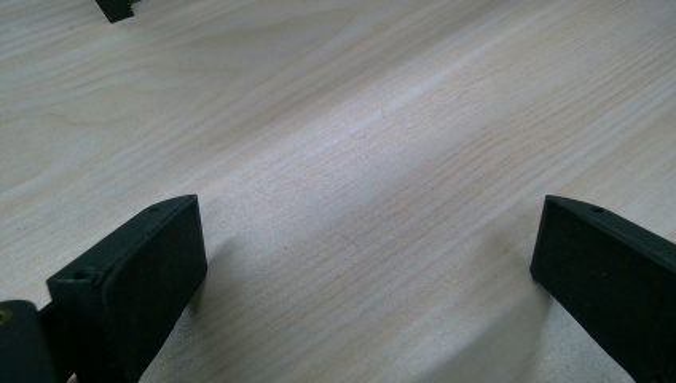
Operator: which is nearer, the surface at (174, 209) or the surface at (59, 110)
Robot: the surface at (174, 209)
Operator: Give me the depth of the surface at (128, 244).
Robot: That's 6.4 cm.
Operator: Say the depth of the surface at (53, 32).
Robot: Maybe 14.7 cm.
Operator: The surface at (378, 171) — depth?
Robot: Somewhere near 11.9 cm.
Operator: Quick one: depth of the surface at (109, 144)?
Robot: I'd say 12.4 cm.
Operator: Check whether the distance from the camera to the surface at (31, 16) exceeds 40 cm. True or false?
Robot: false
